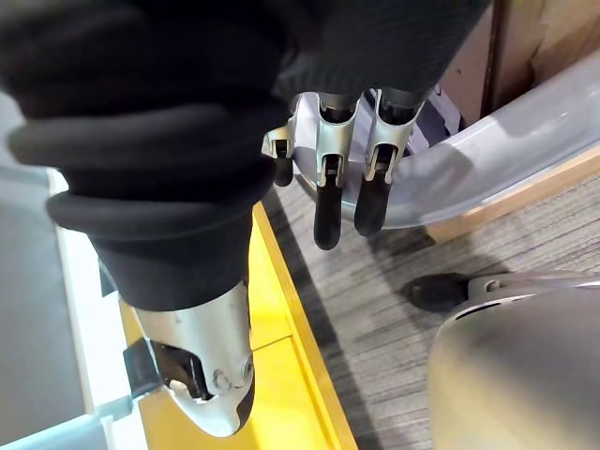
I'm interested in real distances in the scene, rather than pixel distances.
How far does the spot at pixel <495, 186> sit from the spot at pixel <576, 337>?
Just about 6.4 centimeters.
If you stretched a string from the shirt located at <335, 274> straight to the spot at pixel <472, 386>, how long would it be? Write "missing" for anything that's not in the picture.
missing
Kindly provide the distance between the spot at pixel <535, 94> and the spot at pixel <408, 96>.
Estimated: 6.1 centimeters.
